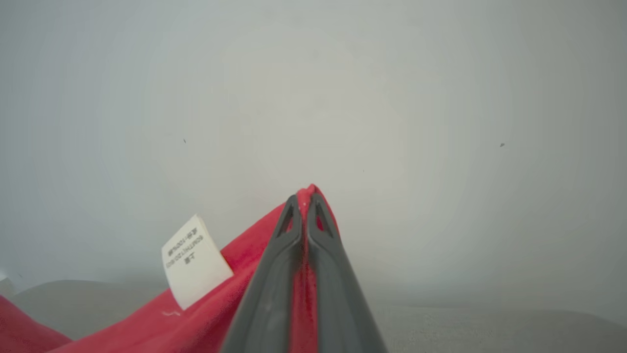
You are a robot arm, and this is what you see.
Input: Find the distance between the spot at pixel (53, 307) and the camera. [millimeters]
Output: Roughly 422 millimeters from the viewpoint.
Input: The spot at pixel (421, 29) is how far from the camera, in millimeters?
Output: The spot at pixel (421, 29) sits about 358 millimeters away.
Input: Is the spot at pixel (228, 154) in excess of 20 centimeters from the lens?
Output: Yep.
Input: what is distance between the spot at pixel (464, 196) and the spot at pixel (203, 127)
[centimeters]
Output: ~51.9 centimeters
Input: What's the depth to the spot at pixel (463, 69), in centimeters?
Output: About 36.7 centimeters.
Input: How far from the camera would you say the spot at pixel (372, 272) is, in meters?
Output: Roughly 0.522 meters from the viewpoint.
